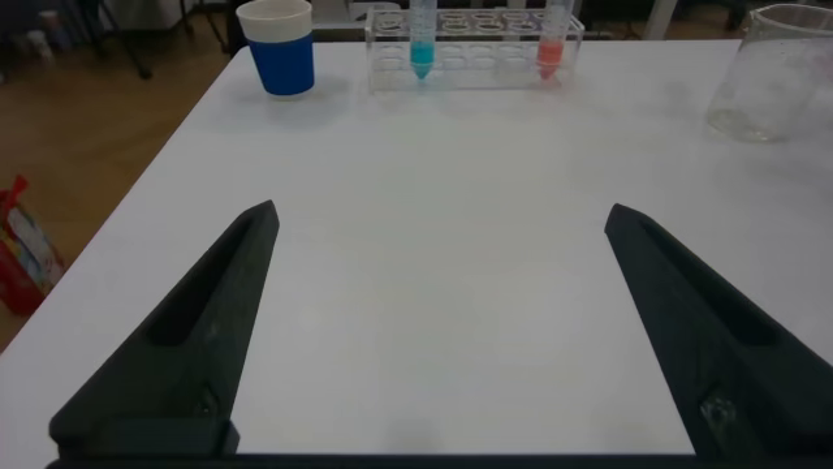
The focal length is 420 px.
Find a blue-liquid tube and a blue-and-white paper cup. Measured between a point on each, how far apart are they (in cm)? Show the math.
Blue-liquid tube: at (423, 18), depth ~ 44.9 cm
Blue-and-white paper cup: at (276, 20), depth ~ 41.1 cm
Offset across the image ~ 14.7 cm
Depth offset = 44.9 - 41.1 = 3.8 cm
Total distance = sqrt(offset across the image**2 + depth offset**2) = sqrt(14.7**2 + 3.8**2) = 15.2 cm
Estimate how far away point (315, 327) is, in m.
0.262
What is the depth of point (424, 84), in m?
0.505
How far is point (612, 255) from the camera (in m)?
0.304
